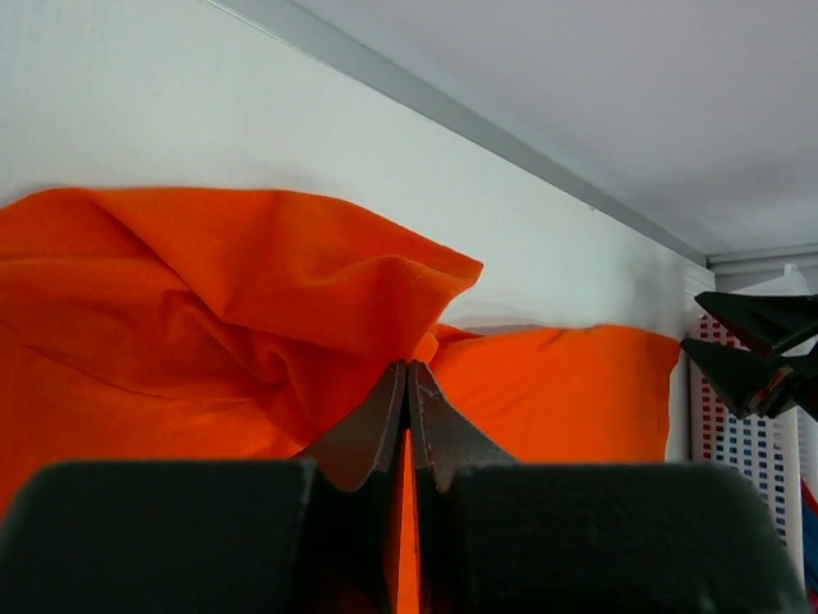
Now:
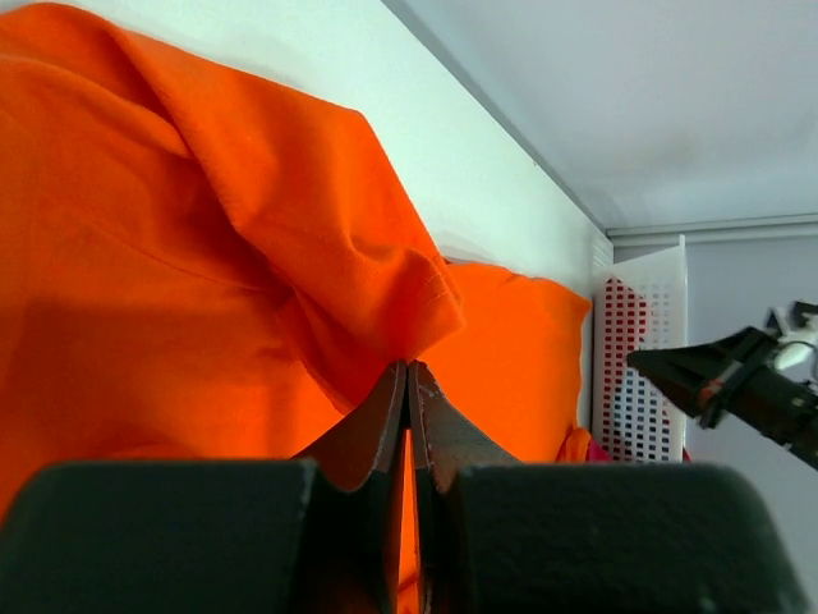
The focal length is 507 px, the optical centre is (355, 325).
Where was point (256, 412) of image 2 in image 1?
hidden
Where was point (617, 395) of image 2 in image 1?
[719, 444]
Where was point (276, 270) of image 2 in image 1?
[261, 376]
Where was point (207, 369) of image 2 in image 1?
hidden
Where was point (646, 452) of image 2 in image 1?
hidden
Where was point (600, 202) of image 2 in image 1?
[690, 231]
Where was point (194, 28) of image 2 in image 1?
[184, 174]
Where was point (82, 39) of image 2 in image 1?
[79, 211]
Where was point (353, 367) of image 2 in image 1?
hidden
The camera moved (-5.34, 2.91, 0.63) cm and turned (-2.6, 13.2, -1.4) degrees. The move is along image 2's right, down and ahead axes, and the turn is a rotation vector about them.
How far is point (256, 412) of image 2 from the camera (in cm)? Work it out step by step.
Match in image 1: hidden, so can't triangulate
Depth by eye ≈ 18.4 cm
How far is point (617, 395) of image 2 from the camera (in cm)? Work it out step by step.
Match in image 1: (719, 444)
Lens distortion: too large to triangulate
Depth by eye ≈ 59.9 cm
